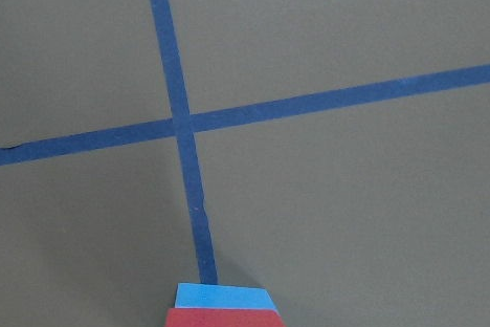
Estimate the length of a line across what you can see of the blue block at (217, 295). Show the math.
Actual span ≈ 4.9 cm
Edge pixels: (177, 295), (269, 297)
Span in pixels = √((269 − 177)² + (297 − 295)²) = 92 px
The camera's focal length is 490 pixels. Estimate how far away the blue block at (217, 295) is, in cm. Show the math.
Depth = focal length × actual span / span in pixels = 490 × 4.9 / 92 = 26.1 cm
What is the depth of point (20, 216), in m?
0.275
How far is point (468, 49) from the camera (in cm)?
26.7
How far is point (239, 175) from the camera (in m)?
0.273
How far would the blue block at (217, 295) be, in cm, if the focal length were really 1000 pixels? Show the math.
Depth = focal length × actual span / span in pixels = 1000 × 4.9 / 92 = 53.3 cm
